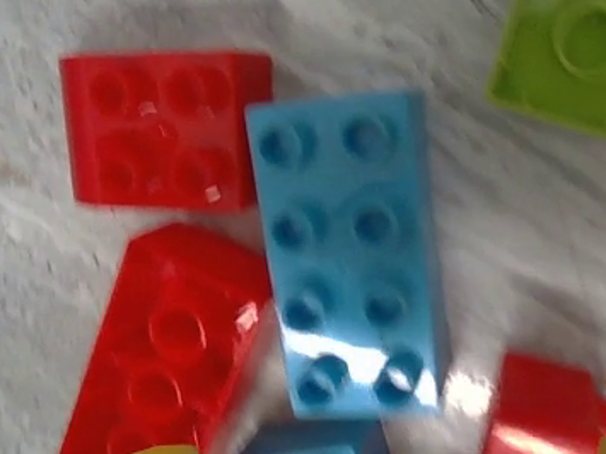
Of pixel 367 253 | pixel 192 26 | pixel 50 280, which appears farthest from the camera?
pixel 50 280

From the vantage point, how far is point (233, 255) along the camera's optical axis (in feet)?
0.475

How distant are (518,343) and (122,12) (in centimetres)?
11.4

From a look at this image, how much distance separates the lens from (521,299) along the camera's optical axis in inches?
5.42

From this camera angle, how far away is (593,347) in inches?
5.30

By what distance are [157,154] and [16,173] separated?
0.053 m

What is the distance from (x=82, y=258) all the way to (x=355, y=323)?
7.7 centimetres

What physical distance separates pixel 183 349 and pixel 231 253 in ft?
0.072

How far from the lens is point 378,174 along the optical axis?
12.2 cm

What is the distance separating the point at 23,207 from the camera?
175 millimetres

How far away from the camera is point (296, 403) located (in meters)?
0.137

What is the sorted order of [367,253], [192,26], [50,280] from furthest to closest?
1. [50,280]
2. [192,26]
3. [367,253]

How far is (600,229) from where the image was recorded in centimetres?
12.9

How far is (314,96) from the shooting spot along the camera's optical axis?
0.471 ft

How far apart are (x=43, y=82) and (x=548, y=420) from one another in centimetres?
13.4

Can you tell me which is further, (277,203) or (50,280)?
(50,280)

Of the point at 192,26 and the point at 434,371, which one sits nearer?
the point at 434,371

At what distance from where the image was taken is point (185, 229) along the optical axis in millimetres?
151

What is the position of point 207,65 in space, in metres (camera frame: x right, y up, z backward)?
(-0.018, 0.031, -0.131)

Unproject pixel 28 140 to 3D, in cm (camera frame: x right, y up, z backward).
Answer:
(-6.6, 2.1, -17.0)

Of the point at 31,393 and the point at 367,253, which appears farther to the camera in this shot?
the point at 31,393

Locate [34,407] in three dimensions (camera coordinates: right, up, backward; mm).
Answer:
(-71, -48, -188)

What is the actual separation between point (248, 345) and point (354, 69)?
6.2 cm
